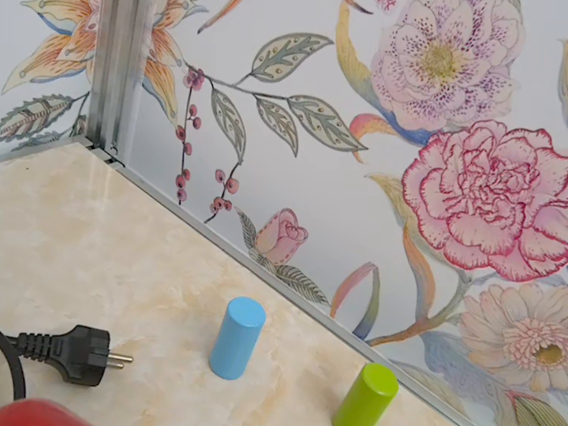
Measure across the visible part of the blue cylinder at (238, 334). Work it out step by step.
Real size ≈ 6.3 cm
Edge pixels: (224, 378), (251, 299)
Apparent size = √((251 − 224)² + (378 − 299)²) = 83 px
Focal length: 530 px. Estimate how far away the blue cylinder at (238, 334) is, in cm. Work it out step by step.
Distance = focal length × real size ÷ apparent size = 530 × 6.3 ÷ 83 = 40.2 cm
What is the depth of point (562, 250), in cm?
44.6
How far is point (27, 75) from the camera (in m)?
0.529
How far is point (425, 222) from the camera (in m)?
0.496
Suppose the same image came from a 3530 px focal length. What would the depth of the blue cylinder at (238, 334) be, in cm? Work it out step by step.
Distance = focal length × real size ÷ apparent size = 3530 × 6.3 ÷ 83 = 267.9 cm
